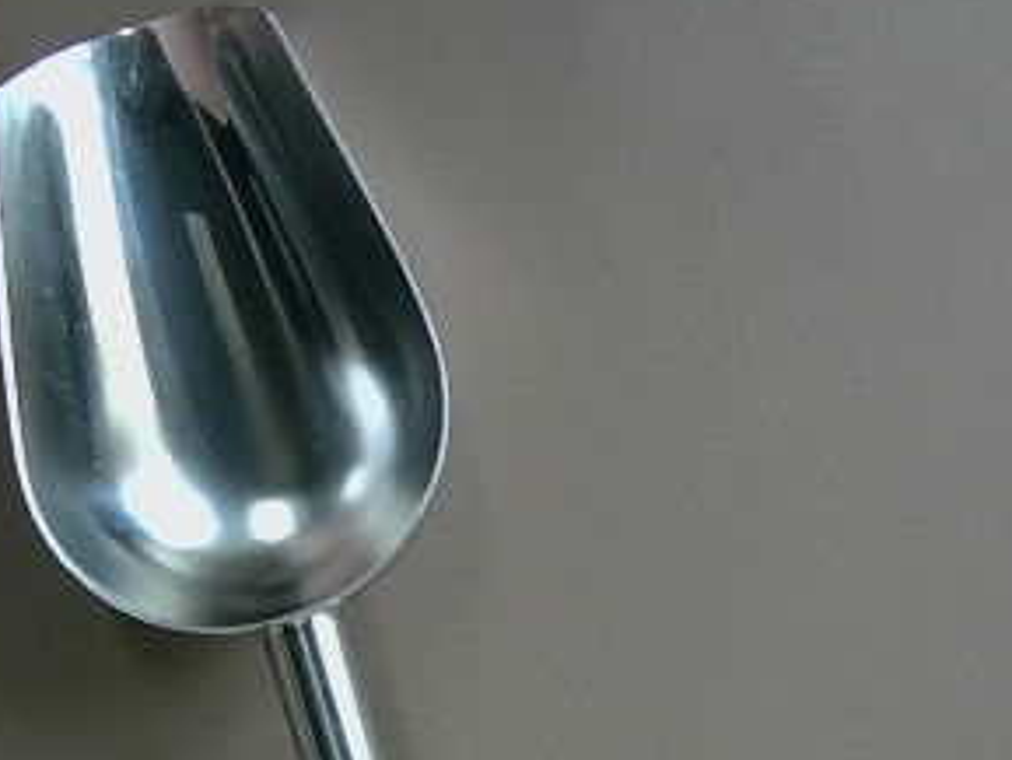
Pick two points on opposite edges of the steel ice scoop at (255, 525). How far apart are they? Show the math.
Real size ≈ 8.4 cm
Endpoints: (50, 552), (428, 503)
Size in the image = sqrt((428 - 50)^2 + (552 - 503)^2) = 381 px
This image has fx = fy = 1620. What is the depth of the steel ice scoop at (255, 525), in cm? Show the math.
Depth = focal length * real size / size in the image = 1620 * 8.4 / 381 = 35.7 cm
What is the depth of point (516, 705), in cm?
40.7
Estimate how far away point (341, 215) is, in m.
0.364
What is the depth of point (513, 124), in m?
0.389
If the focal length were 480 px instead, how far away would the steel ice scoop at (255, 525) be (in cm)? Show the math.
Depth = focal length * real size / size in the image = 480 * 8.4 / 381 = 10.6 cm
